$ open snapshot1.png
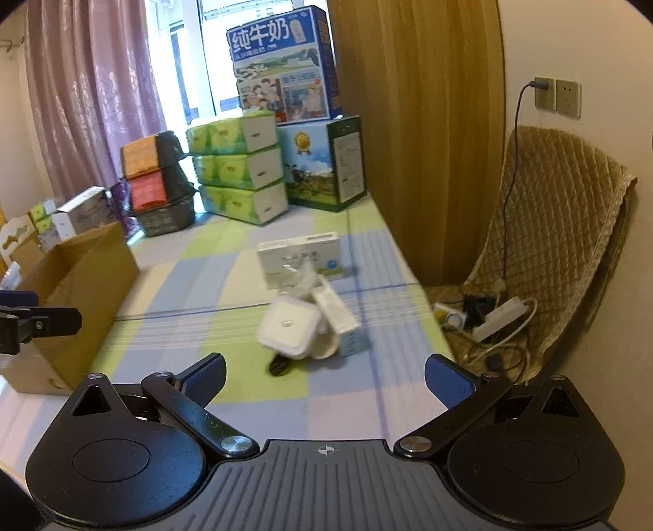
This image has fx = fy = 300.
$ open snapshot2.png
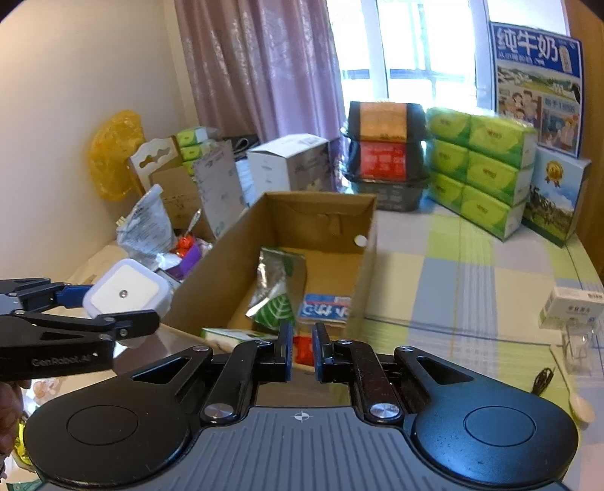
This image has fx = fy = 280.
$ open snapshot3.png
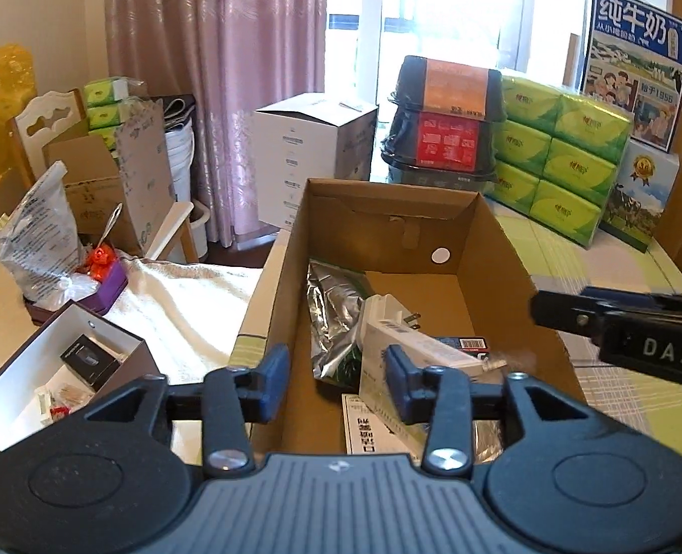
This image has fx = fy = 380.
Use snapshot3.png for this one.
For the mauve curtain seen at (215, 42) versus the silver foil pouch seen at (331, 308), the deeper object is the mauve curtain.
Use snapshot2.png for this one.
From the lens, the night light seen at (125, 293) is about 7.6 inches away.
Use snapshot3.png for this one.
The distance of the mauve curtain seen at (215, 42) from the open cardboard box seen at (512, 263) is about 56.7 inches.
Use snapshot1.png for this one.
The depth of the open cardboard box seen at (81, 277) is 14.9 inches.
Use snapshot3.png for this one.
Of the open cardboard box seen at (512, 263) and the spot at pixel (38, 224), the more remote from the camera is the spot at pixel (38, 224).
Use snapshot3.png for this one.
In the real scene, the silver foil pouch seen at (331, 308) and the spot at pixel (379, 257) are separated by 4.9 inches, point to point.
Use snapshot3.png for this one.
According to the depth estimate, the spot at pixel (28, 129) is 31.3 inches from the camera.
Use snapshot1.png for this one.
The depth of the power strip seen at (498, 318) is 26.1 inches.
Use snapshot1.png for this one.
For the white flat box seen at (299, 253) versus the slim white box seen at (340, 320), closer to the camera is the slim white box.
